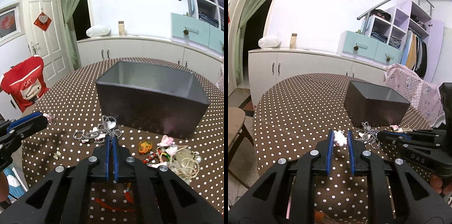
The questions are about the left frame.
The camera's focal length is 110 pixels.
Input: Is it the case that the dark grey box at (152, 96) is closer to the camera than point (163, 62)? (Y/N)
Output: Y
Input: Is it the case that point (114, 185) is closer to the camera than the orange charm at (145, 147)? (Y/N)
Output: Y
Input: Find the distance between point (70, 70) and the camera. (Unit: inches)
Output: 82.3
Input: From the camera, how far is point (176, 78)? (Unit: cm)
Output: 12.1
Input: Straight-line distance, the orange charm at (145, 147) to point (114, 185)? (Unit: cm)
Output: 5.7
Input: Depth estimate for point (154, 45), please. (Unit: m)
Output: 0.718
